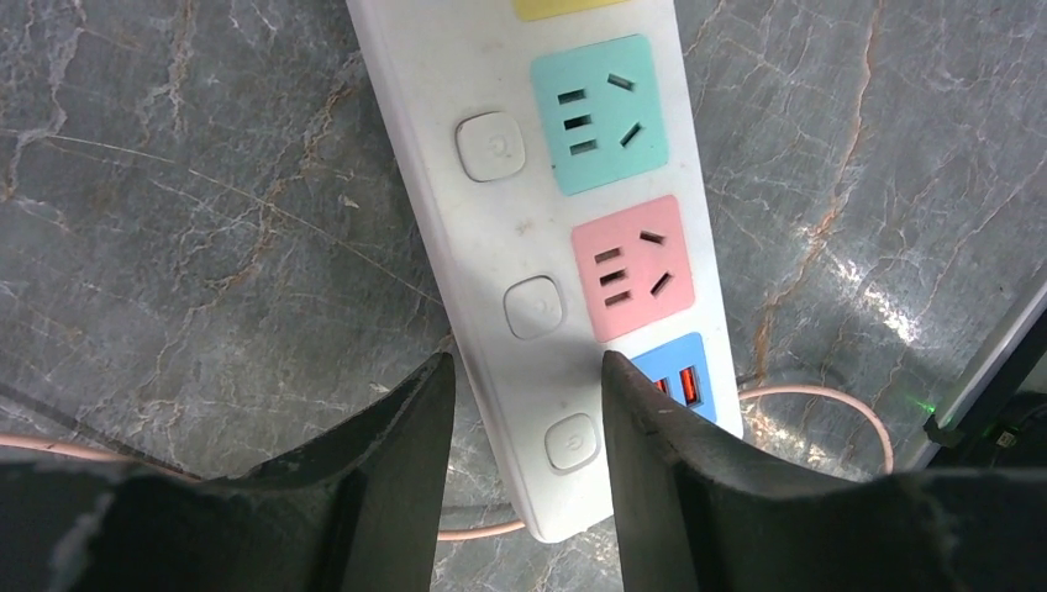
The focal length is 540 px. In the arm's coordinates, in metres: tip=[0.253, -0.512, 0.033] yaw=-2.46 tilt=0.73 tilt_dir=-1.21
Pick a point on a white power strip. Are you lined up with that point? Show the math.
White power strip: pixel (536, 107)
Spot straight below the gripper: (525, 364)
Error right in the image ≈ 0.000 m
Error up in the image ≈ 0.067 m
Image right, in the arm's axes = (cos(yaw), sin(yaw)) = (cos(-2.46), sin(-2.46)) = (-0.777, -0.630)
Image up, in the arm's axes = (-sin(yaw), cos(yaw)) = (0.630, -0.777)
Move = error right × image right + error up × image up = 0.000 × (-0.777, -0.630) + 0.067 × (0.630, -0.777) = (0.042, -0.052) m
Goal = tip + move = (0.253, -0.512) + (0.042, -0.052) = (0.295, -0.564) m
Distance to move = √(0.042² + (-0.052)²) = 0.067 m
Lined up (within 0.02 m)? 0.067 ≥ 0.02, so no
